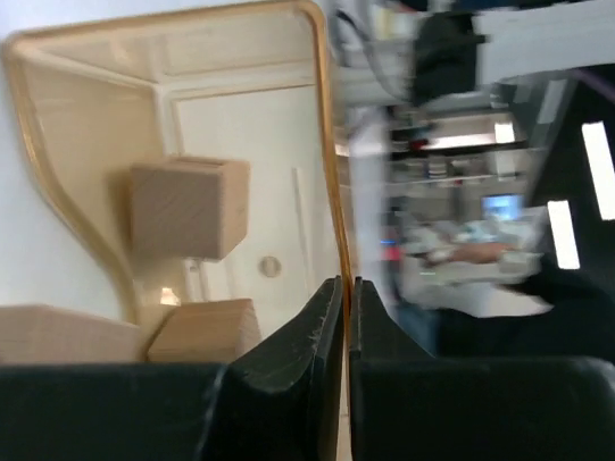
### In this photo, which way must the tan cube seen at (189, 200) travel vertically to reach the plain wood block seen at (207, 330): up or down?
down

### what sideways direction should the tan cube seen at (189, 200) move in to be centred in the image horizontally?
right

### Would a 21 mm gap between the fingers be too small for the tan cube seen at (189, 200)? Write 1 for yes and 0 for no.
1

